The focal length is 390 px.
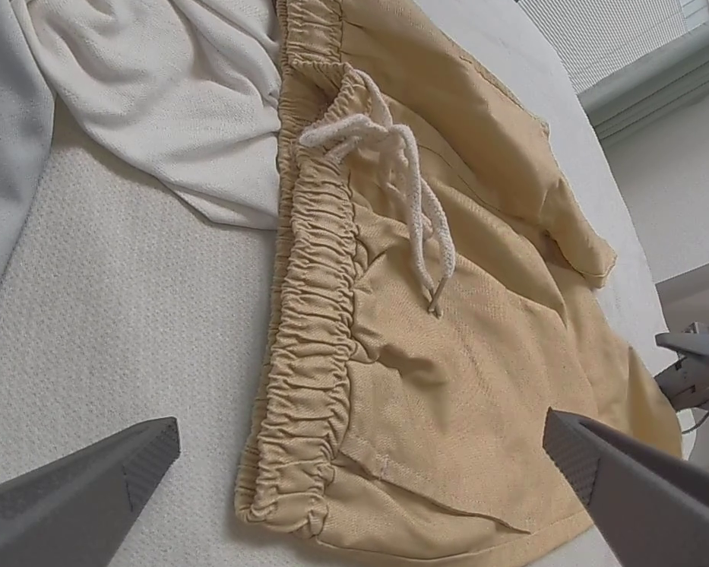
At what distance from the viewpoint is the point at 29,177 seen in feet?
0.291

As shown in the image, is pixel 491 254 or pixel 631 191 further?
pixel 631 191

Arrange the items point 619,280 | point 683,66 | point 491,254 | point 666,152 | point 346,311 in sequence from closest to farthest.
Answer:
1. point 346,311
2. point 491,254
3. point 619,280
4. point 683,66
5. point 666,152

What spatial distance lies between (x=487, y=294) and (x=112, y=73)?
0.720ft

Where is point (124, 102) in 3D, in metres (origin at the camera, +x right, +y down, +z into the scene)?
(-0.077, -0.058, 0.110)

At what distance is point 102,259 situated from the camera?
0.106 metres

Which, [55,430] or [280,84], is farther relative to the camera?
[280,84]

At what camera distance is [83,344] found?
0.315 feet

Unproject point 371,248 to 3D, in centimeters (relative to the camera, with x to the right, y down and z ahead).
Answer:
(0.7, -1.5, 16.5)

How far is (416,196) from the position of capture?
0.548 ft

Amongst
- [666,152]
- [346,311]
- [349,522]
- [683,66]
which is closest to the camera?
[349,522]

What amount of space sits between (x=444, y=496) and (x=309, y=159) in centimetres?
15.0

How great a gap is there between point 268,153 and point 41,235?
0.089 m

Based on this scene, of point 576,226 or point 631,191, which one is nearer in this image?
point 576,226

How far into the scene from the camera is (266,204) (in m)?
0.145

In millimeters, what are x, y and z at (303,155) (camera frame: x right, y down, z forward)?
(-21, -52, 154)

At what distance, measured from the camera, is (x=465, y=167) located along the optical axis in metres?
0.237

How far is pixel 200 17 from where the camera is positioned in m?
0.124

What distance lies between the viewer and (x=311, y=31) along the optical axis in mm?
159

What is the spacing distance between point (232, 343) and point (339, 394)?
0.039m

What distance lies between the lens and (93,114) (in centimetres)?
10.1

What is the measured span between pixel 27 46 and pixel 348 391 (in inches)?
5.84

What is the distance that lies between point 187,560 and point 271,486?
1.29 inches
